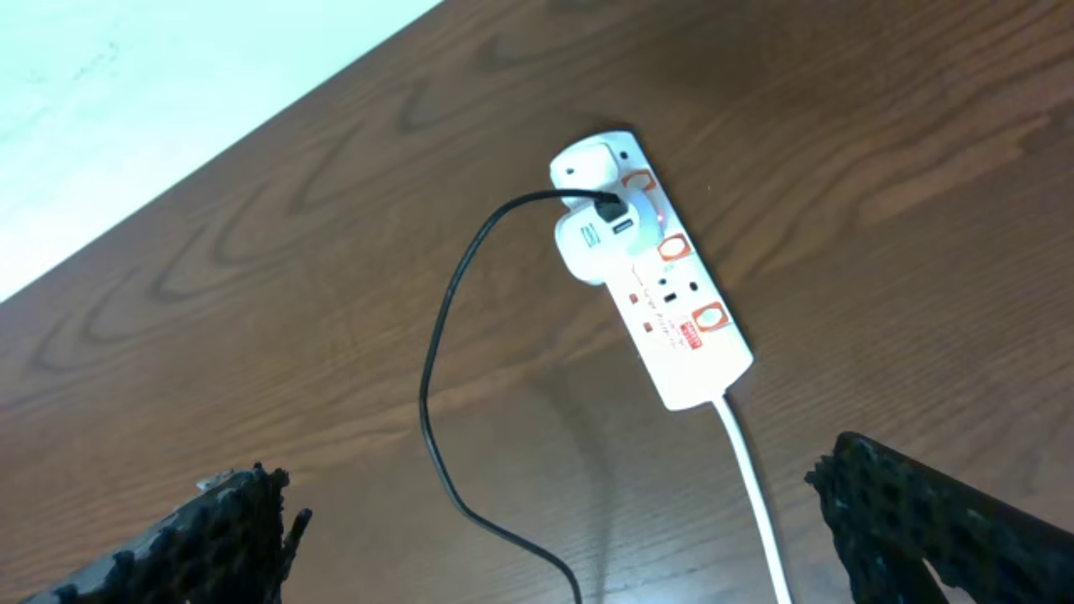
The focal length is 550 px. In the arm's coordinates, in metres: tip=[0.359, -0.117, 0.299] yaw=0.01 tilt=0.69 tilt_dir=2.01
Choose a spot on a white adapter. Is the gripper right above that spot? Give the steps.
White adapter: pixel (628, 250)
Spot straight below the gripper: (675, 431)
Offset right in the image: about -0.021 m
Offset up in the image: about 0.116 m
Image right, in the arm's axes = (cos(yaw), sin(yaw)) = (cos(0.01), sin(0.01)) = (1.000, 0.010)
Image up, in the arm's axes = (-sin(yaw), cos(yaw)) = (-0.010, 1.000)
Move = offset right * image right + offset up * image up = -0.021 * (1.000, 0.010) + 0.116 * (-0.010, 1.000) = (-0.022, 0.116) m
Goal = tip + move = (0.359, -0.117) + (-0.022, 0.116) = (0.337, -0.001) m
Distance to move = sqrt((-0.022)^2 + 0.116^2) = 0.118 m
Lined up (within 0.02 m)? 0.118 >= 0.02, so no
